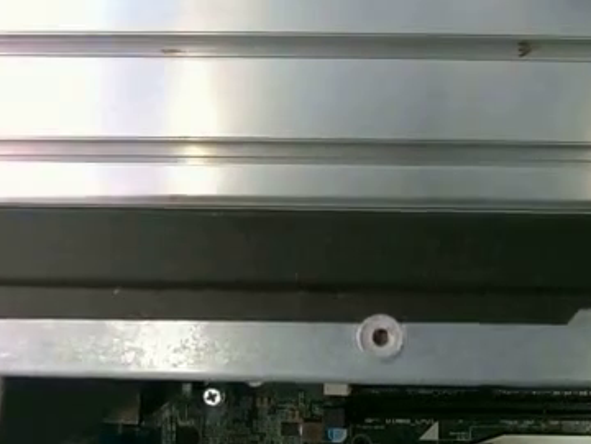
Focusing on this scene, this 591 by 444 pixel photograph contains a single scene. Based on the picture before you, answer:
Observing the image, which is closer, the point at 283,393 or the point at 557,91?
the point at 283,393

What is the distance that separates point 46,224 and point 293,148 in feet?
0.604

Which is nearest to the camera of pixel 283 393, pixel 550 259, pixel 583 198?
pixel 550 259

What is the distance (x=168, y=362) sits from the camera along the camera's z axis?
7.1 centimetres

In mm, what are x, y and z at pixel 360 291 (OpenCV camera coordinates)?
(7, 7, 69)

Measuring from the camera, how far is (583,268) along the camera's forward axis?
2.63 inches

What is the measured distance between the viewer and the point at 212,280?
2.78 inches

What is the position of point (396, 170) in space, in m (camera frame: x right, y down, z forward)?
(0.039, -0.020, 0.249)

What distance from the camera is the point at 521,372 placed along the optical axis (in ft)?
0.223

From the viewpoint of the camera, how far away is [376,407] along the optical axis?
215 mm

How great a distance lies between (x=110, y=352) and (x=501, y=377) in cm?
4.2

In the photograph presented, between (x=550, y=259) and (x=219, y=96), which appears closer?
(x=550, y=259)

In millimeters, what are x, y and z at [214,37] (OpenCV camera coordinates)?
(-31, -70, 253)

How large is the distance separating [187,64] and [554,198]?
0.490ft

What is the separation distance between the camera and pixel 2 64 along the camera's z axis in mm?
258

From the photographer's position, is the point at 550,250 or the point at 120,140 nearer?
the point at 550,250

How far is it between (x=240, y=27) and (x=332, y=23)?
0.035 m

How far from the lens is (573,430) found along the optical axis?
208 mm

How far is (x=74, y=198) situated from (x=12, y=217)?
189 millimetres

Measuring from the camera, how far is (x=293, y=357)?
0.070 m

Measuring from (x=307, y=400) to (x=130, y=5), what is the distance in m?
0.161

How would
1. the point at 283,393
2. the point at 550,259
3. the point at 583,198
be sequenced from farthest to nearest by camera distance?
1. the point at 583,198
2. the point at 283,393
3. the point at 550,259

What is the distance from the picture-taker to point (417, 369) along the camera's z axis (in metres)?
0.069
